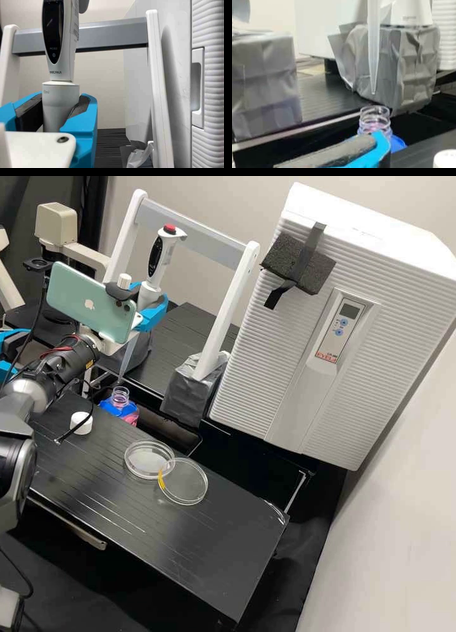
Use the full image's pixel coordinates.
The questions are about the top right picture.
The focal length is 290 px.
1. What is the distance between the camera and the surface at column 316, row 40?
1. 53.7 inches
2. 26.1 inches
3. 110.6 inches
2. 26.1 inches
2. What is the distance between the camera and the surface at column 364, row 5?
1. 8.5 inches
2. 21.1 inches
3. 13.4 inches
2. 21.1 inches
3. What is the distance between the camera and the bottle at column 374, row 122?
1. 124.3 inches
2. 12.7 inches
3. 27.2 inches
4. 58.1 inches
2. 12.7 inches
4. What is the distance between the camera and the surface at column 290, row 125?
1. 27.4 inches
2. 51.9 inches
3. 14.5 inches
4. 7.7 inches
3. 14.5 inches
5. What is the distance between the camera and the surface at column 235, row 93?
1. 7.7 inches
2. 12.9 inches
2. 12.9 inches
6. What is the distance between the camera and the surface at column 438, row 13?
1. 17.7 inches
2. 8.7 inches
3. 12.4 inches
1. 17.7 inches
